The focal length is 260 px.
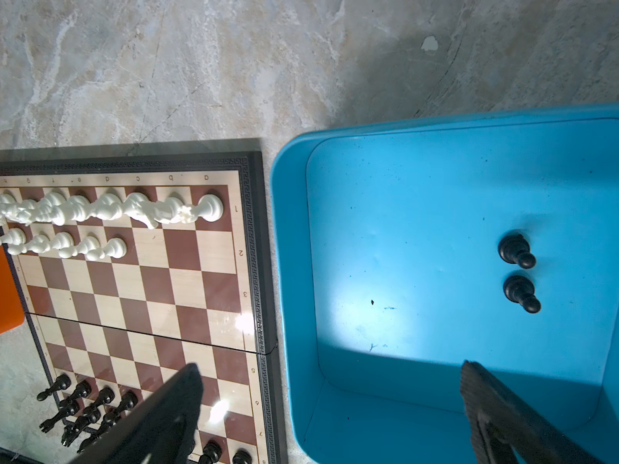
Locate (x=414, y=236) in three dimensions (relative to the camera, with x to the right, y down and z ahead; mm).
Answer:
(68, 3, 165)

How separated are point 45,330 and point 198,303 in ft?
0.686

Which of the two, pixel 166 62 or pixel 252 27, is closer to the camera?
pixel 252 27

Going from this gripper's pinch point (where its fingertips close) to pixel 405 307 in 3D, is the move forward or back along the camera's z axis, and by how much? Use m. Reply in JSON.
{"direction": "forward", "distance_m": 0.084}

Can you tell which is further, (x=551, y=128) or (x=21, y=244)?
(x=21, y=244)

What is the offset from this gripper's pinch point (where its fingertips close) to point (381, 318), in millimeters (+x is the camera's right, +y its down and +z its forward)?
(46, 9, 92)

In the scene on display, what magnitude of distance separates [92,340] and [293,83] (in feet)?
0.991

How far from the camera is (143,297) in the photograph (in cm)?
24.2

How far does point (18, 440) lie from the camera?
0.433m

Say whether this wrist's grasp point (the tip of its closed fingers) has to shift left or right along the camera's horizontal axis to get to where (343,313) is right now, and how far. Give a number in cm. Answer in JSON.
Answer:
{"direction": "right", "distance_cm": 2.0}

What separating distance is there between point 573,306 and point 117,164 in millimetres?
326

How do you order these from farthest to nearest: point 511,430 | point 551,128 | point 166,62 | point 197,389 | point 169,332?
point 169,332 > point 166,62 > point 551,128 > point 197,389 > point 511,430

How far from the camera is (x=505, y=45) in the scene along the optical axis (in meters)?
0.128

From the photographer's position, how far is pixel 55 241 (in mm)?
244

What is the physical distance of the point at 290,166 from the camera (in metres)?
0.142

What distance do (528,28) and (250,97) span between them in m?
0.162

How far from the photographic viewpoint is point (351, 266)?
18.4 centimetres

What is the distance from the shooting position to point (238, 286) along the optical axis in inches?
8.10

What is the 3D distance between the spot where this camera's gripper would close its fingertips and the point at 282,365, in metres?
0.150

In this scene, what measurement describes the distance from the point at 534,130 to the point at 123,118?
28.5 centimetres

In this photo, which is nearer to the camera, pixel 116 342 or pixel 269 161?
pixel 269 161

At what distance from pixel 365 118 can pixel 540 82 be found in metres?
0.092

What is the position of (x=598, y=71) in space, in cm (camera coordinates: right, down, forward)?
(14.4, -7.5, 11.8)

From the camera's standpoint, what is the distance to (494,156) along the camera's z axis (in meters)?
0.139

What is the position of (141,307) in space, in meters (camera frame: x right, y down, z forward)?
(-0.148, 0.063, 0.246)

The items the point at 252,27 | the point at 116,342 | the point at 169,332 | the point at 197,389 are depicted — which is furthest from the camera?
the point at 116,342

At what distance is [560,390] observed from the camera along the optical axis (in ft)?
0.513
